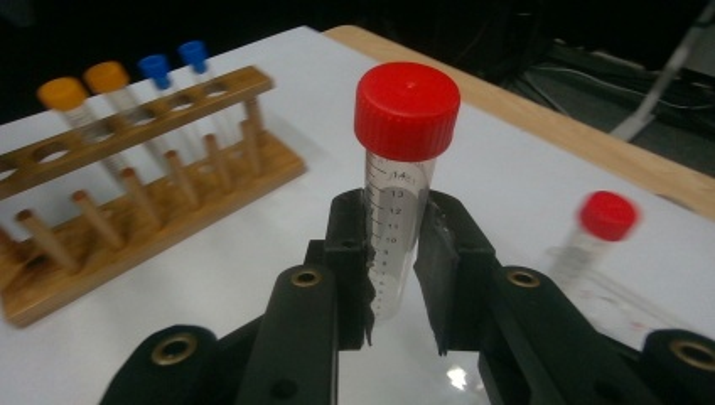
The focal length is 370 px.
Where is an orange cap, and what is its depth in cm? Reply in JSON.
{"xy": [61, 93], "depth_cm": 21.9}
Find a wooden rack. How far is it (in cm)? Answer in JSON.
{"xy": [75, 253], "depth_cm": 27.0}
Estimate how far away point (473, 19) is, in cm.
139.3
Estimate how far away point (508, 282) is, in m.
0.068
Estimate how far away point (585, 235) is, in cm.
15.8
